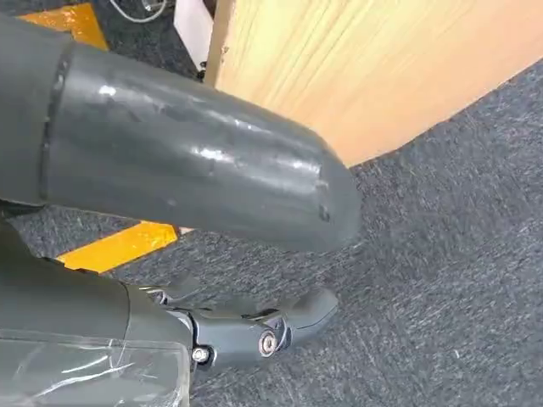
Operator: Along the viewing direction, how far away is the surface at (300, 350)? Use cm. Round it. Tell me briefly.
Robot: From the lens, the surface at (300, 350) is about 73 cm away.
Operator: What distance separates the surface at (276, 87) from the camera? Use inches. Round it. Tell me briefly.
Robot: From the viewpoint of this photo, the surface at (276, 87) is 10 in away.
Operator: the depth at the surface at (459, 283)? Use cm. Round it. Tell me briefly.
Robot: From where the picture was taken, the surface at (459, 283) is about 86 cm away.
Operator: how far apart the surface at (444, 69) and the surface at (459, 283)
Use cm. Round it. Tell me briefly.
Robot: From the surface at (444, 69) to the surface at (459, 283) it is 60 cm.
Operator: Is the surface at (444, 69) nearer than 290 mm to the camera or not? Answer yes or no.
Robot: no
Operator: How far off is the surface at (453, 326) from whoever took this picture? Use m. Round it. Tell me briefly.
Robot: The surface at (453, 326) lies at roughly 0.83 m from the camera.
